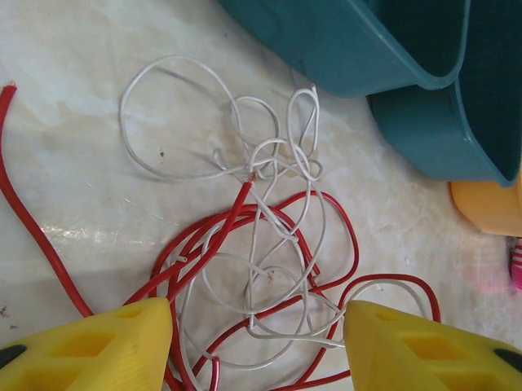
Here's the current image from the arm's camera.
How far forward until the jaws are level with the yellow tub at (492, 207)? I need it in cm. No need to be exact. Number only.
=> 21
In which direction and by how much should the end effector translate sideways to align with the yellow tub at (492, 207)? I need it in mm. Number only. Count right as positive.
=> 233
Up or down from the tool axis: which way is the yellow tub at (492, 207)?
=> down
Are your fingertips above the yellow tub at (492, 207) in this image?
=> no
